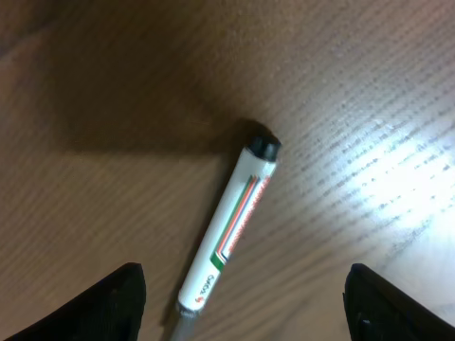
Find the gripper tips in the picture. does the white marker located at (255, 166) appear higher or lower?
higher
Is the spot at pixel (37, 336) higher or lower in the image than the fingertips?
lower
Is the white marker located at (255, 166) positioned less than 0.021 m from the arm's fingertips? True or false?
false
